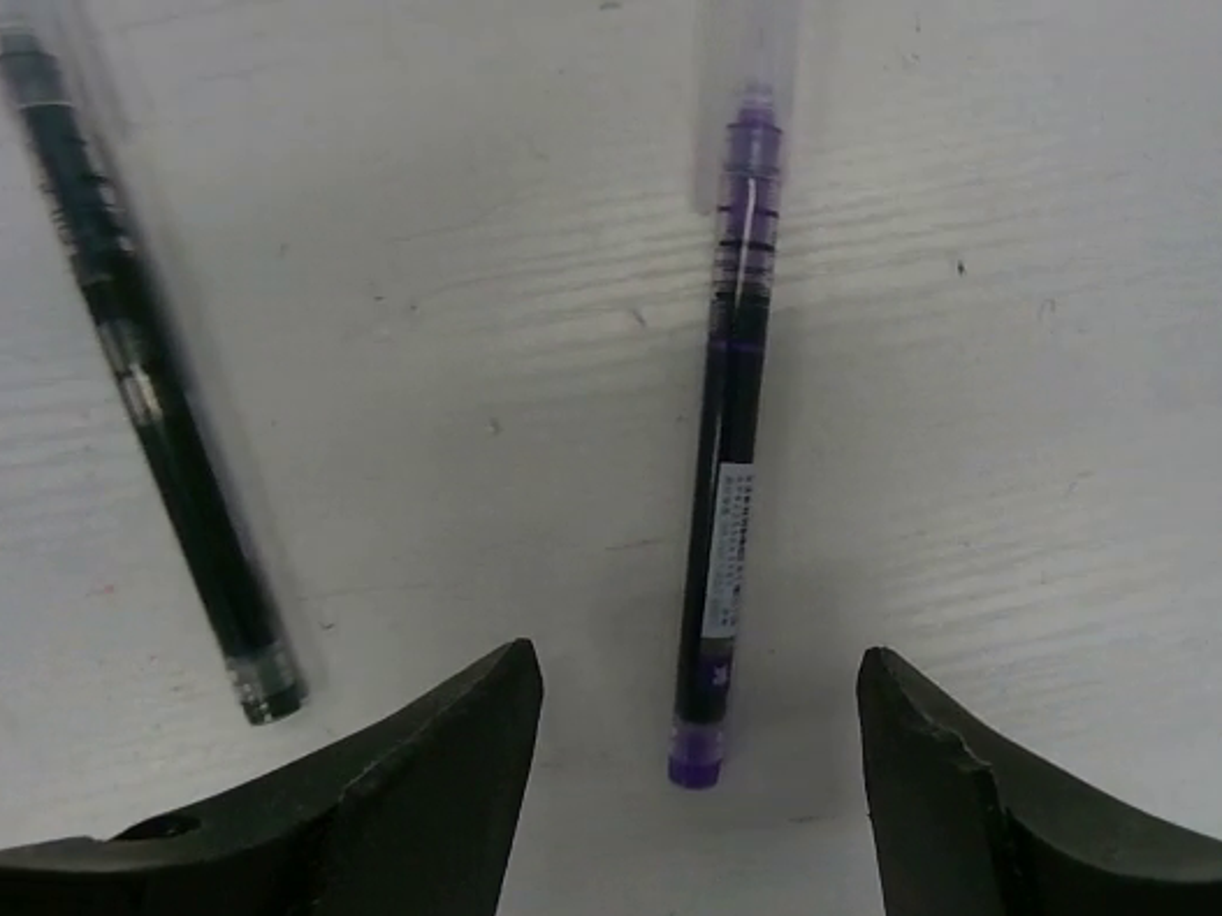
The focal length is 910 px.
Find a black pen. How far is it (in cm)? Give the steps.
Position in the image: (114, 279)
Endpoints: (117, 382), (180, 358)
Apparent span = sqrt((180 - 117)^2 + (382 - 358)^2) = 67 px
Physical span ≈ 1.0 cm
Depth = focal length * physical span / apparent span = 910 * 1.0 / 67 = 13.6 cm
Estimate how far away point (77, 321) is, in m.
0.15
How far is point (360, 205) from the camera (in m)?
0.15
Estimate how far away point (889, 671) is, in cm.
13.1
